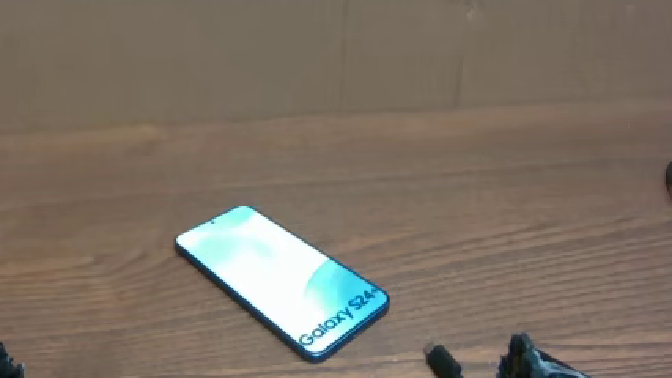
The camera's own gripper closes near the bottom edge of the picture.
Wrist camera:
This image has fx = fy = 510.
**How much left-right adjustment before the fingers are lined up with the slim rectangular phone at x=315, y=303? Answer in centimeters. A rough figure will do.**
right by 3

